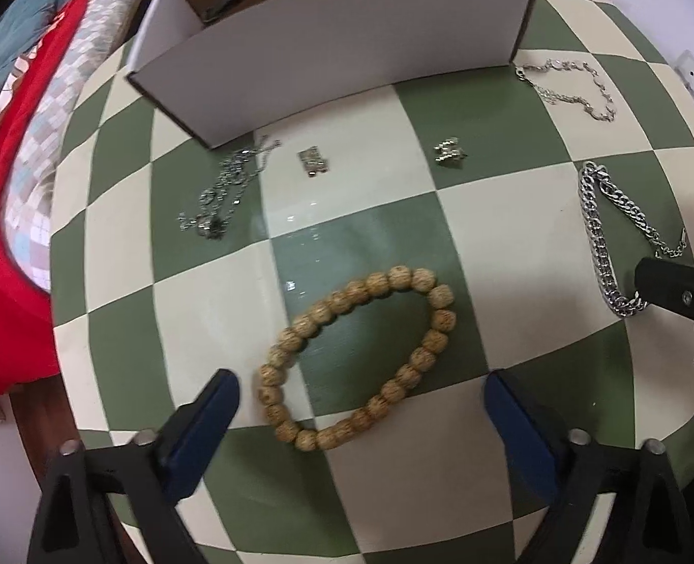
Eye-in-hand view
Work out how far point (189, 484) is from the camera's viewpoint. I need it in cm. 6.4cm
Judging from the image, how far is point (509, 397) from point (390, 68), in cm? 14.9cm
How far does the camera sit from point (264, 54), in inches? 3.9in
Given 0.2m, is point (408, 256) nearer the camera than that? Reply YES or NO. YES
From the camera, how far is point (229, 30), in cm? 8.1cm
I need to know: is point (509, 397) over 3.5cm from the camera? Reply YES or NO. YES
